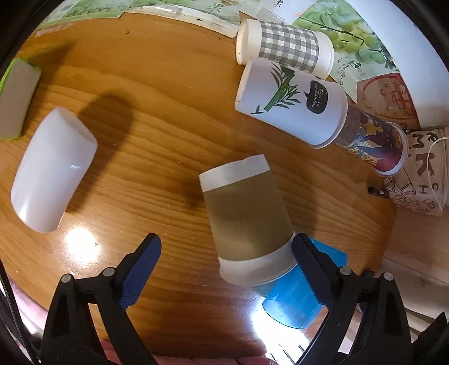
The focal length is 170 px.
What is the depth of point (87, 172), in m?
0.12
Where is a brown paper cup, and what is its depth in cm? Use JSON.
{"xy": [251, 227], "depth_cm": 10.8}
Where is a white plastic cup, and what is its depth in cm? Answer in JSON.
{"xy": [312, 116], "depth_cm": 11.4}
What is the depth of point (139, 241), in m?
0.14
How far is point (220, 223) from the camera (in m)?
0.12
